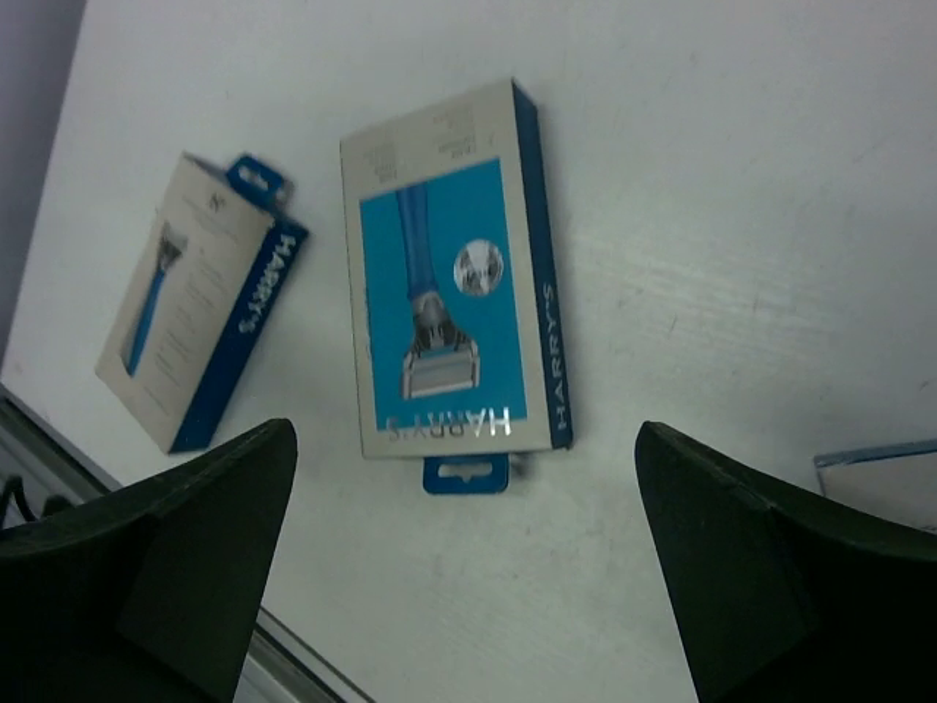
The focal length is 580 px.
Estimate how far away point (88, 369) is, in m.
0.519
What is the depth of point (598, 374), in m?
0.298
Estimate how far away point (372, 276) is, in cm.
32.6
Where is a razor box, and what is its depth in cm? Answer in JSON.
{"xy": [460, 362], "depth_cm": 29.8}
